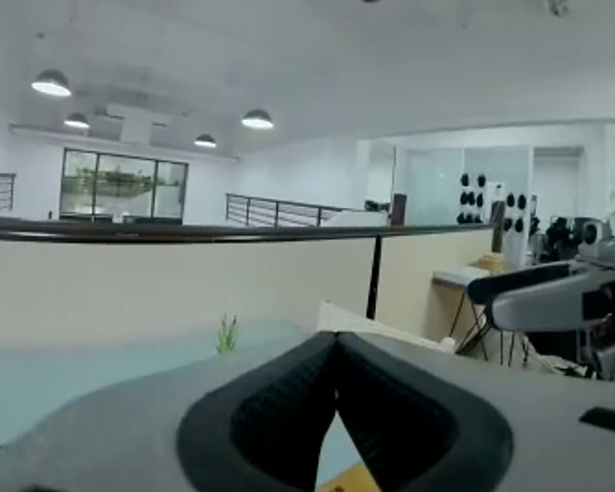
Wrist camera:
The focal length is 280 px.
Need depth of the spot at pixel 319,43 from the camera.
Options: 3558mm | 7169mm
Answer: 3558mm
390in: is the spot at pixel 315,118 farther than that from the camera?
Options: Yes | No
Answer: No
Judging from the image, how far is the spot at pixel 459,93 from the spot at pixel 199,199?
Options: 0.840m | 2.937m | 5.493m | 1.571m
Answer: 5.493m
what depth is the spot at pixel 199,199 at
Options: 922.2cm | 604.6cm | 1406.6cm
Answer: 604.6cm
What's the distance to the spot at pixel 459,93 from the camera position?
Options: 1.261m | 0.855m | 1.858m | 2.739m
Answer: 2.739m
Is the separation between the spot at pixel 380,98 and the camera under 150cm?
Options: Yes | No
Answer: No
